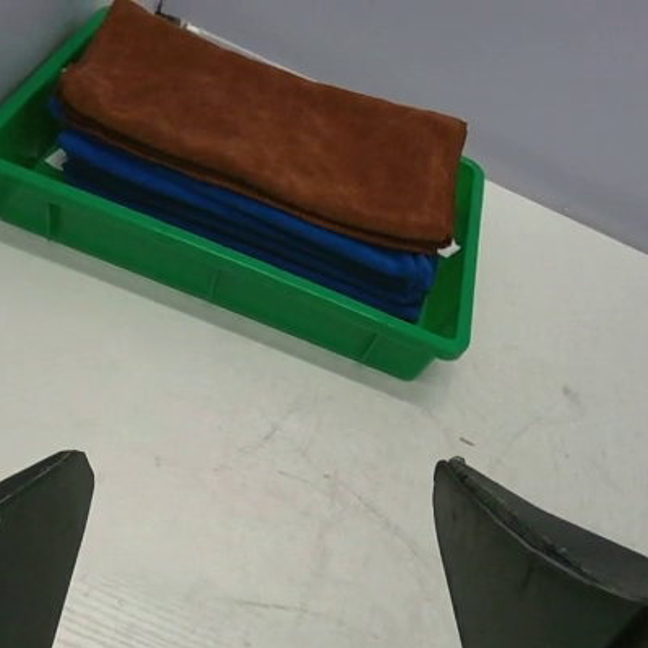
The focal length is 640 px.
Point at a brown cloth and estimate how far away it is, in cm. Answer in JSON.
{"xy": [361, 166], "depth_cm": 48.5}
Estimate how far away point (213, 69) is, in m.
0.50
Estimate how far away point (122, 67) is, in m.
0.47
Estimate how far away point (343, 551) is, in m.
0.41
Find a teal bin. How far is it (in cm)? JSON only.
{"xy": [12, 145], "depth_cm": 45.6}
